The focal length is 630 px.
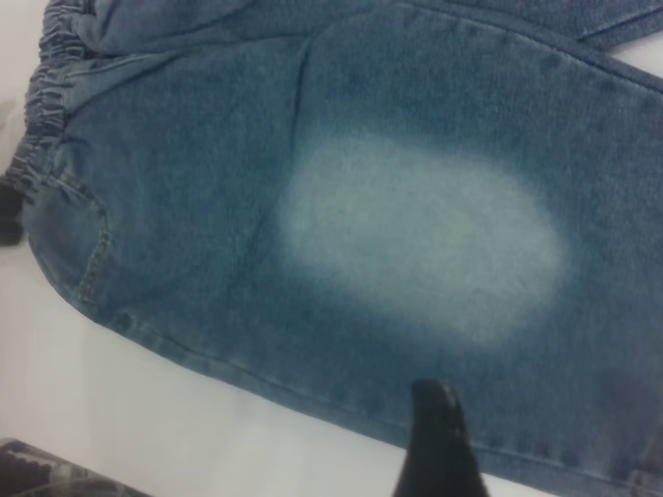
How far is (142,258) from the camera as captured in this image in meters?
0.431

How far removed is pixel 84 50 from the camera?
1.575ft

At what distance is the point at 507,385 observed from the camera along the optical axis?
12.22 inches

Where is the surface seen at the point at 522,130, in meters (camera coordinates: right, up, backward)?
(0.099, 0.063, -0.321)

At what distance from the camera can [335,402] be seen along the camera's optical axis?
0.352m

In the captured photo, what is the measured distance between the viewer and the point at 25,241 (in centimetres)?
49.4

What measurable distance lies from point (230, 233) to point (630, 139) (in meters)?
0.230

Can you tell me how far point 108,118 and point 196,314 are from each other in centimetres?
16.5

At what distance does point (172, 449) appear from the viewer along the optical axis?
1.333ft

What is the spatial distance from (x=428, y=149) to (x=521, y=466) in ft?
0.548

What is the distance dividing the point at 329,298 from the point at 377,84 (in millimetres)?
125

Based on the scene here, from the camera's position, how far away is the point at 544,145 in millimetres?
316

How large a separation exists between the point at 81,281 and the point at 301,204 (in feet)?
0.615

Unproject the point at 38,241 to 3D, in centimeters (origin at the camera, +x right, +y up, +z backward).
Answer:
(-21.8, 1.0, -48.2)

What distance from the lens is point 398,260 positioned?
1.126 feet

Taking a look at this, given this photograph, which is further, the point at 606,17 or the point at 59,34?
the point at 59,34

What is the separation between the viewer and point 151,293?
42.4cm

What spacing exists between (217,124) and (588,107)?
0.737ft

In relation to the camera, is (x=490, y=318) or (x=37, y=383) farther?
(x=37, y=383)

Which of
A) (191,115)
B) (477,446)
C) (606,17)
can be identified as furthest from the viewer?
(191,115)

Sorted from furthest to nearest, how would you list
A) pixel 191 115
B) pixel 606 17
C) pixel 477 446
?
1. pixel 191 115
2. pixel 606 17
3. pixel 477 446

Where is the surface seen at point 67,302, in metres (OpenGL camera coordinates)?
(-0.190, -0.036, -0.467)
